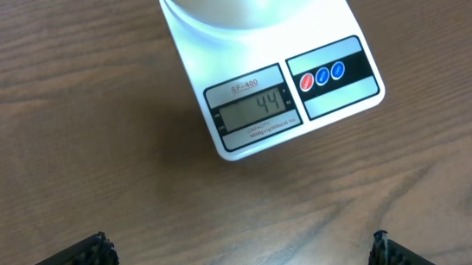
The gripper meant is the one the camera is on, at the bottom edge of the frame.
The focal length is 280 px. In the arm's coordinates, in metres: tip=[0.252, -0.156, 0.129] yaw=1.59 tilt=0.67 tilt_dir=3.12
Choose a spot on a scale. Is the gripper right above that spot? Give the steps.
Scale: at (277, 95)
Going straight down, the gripper lands at: (236, 232)
Gap right in the image ≈ 0.032 m
Gap up in the image ≈ 0.109 m
Image right, in the arm's axes = (cos(yaw), sin(yaw)) = (cos(1.59), sin(1.59)) = (-0.019, 1.000)
Image up, in the arm's axes = (-sin(yaw), cos(yaw)) = (-1.000, -0.019)
Move = gap right × image right + gap up × image up = 0.032 × (-0.019, 1.000) + 0.109 × (-1.000, -0.019) = (-0.110, 0.030) m
Target = tip + move = (0.252, -0.156) + (-0.110, 0.030) = (0.142, -0.126) m
Distance to move = √((-0.110)² + 0.030²) = 0.114 m
Lined up (within 0.02 m)? 0.114 ≥ 0.02, so no
